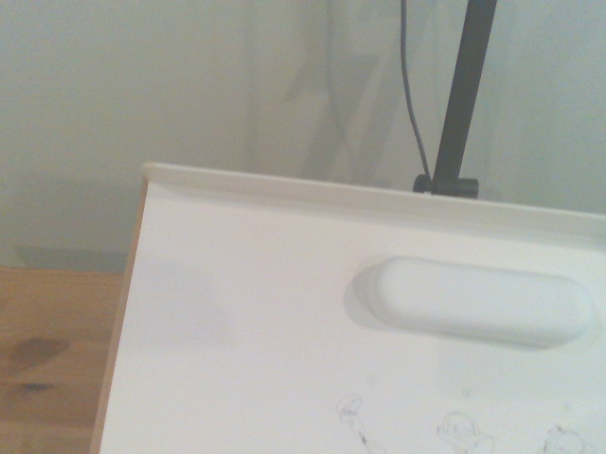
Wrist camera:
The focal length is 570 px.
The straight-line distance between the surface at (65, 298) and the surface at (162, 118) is 31.1 cm.
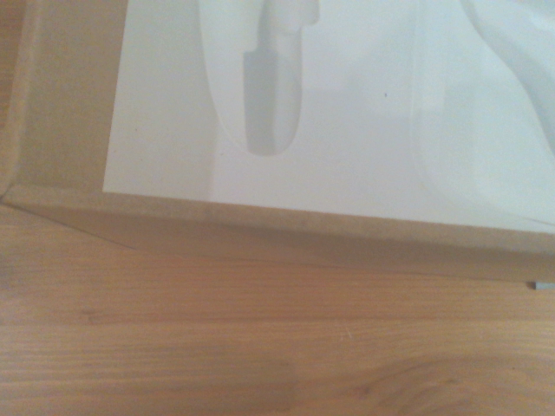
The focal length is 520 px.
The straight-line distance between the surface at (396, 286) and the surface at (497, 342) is 5.2 cm.
